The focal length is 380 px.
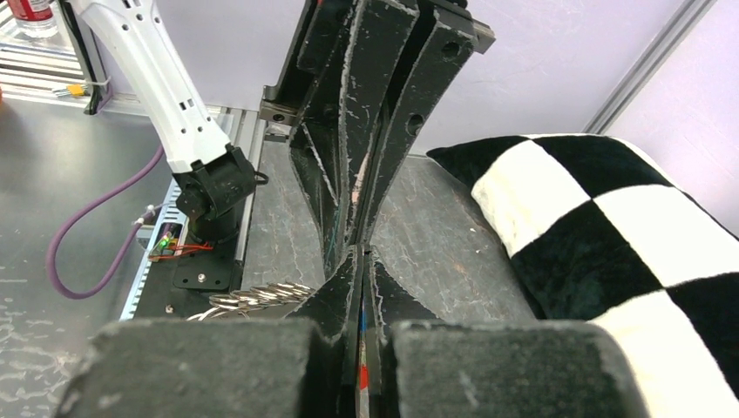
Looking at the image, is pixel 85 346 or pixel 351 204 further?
pixel 85 346

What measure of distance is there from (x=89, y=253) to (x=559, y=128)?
0.913 meters

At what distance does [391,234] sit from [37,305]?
0.470 meters

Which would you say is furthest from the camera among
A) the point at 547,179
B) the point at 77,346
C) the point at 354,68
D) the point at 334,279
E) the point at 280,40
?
the point at 280,40

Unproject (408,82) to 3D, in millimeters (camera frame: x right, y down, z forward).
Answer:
(16, -51, 151)

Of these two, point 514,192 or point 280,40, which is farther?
point 280,40

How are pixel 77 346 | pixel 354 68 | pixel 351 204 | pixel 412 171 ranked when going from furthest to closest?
1. pixel 412 171
2. pixel 77 346
3. pixel 351 204
4. pixel 354 68

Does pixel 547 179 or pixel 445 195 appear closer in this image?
pixel 547 179

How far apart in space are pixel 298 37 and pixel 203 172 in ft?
0.998

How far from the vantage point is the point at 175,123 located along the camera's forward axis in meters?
0.406

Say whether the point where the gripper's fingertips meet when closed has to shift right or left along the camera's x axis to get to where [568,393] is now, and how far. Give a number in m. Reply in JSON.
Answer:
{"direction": "right", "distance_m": 0.017}

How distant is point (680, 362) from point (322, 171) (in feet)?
1.470

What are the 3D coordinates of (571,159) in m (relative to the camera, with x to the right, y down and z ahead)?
(0.314, -0.078, 0.578)

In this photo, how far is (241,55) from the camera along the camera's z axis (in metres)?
0.677

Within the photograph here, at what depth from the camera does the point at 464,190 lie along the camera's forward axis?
74.4 centimetres

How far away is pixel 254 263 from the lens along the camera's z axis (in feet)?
1.755

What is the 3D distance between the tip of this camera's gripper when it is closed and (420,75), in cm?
7.4

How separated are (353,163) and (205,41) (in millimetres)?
629

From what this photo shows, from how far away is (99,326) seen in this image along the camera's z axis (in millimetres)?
431

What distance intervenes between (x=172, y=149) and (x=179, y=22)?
0.337 meters

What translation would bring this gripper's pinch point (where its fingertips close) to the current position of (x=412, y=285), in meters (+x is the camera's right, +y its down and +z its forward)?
(0.069, 0.096, 0.418)

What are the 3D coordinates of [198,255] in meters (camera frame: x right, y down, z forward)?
(-0.230, 0.062, 0.510)

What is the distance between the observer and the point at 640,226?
485 millimetres

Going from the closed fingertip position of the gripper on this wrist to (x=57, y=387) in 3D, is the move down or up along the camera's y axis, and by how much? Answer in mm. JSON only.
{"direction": "down", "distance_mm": 165}

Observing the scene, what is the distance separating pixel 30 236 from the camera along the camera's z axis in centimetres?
48.4

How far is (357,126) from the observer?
155 mm

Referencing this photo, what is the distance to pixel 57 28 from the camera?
78.9cm
